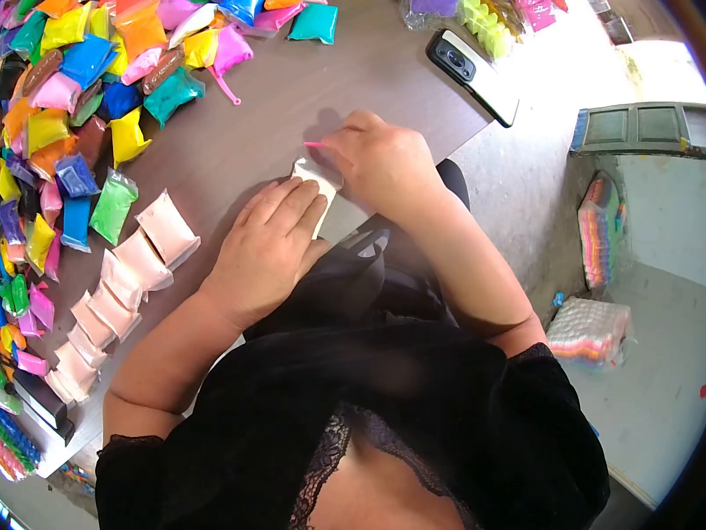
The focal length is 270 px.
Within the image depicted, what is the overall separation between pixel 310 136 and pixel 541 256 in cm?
163.0

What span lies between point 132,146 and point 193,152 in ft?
0.235

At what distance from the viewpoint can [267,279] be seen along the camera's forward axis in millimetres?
225

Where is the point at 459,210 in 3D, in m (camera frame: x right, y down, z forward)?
(0.103, -0.051, 0.242)

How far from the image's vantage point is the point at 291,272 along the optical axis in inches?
9.37

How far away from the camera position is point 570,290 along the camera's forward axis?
1.621 meters

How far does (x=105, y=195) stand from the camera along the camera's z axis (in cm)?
19.7

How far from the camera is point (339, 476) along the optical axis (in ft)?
0.482

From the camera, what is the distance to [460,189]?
49.8 cm

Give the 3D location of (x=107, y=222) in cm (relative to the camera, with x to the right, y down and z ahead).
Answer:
(-26.9, -4.5, 20.4)

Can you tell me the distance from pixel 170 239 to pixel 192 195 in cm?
5.2

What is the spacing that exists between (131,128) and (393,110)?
0.298 meters

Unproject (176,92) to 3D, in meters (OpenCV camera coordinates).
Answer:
(-0.181, -0.182, 0.197)

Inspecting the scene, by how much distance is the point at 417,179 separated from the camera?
0.217m

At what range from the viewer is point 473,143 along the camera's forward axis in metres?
1.093

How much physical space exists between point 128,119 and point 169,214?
0.395 feet

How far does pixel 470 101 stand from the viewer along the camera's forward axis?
31.3 cm

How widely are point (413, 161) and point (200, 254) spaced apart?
0.233m
